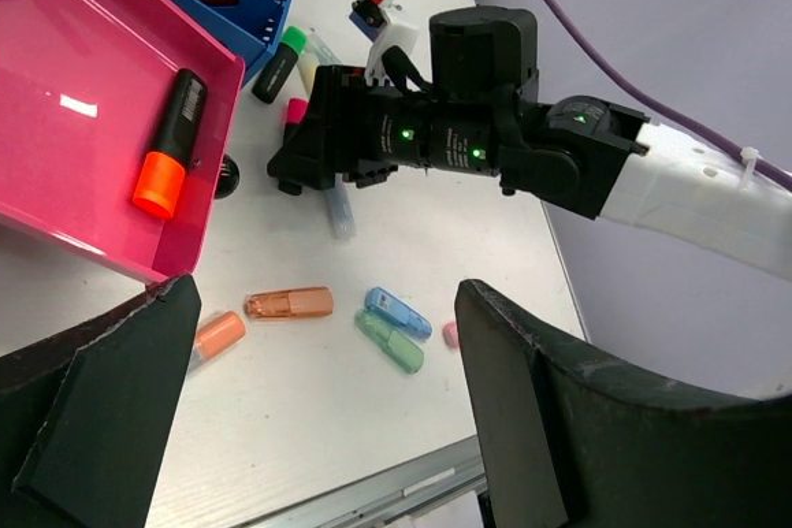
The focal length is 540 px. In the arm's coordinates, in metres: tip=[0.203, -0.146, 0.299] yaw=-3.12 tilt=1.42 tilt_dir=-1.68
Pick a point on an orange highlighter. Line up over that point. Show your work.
Orange highlighter: at (164, 168)
Spot straight below the gripper: (60, 413)
Offset right in the picture ≈ -0.001 m
Offset up in the picture ≈ 0.123 m
Picture right, in the arm's axes = (cos(yaw), sin(yaw)) = (cos(-3.12), sin(-3.12)) = (-1.000, -0.022)
Picture up, in the arm's axes = (-sin(yaw), cos(yaw)) = (0.022, -1.000)
Move = offset right * picture right + offset up * picture up = -0.001 * (-1.000, -0.022) + 0.123 * (0.022, -1.000) = (0.004, -0.123) m
New position = tip + move = (0.203, -0.146) + (0.004, -0.123) = (0.207, -0.269) m
Distance to move = sqrt(0.004^2 + (-0.123)^2) = 0.123 m
Lined up before the move (within 0.02 m)? 0.123 >= 0.02, so no
